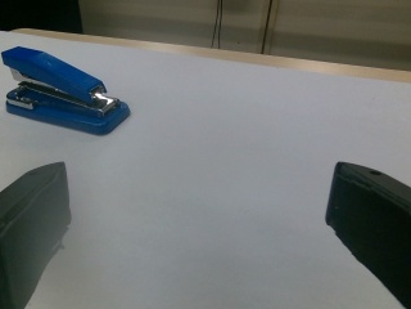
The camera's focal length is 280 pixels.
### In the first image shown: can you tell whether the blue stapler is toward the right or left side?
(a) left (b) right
(a) left

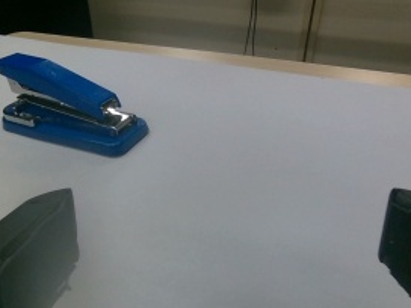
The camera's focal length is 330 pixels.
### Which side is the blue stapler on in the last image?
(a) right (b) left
(b) left

